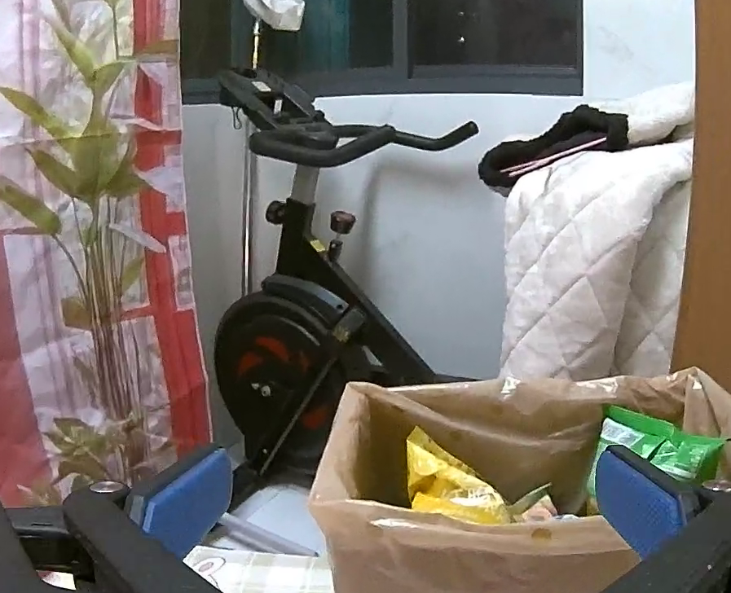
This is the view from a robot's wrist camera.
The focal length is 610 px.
what depth is the brown cardboard box @ (473, 559) at
0.292 m

what depth is the black exercise bike @ (300, 310) at
1.342 m

what depth is the white quilt @ (596, 261) at
0.812 m

what depth is the checked cloth @ (270, 584) at
0.557 m

what depth is point (616, 163) at
0.848 m

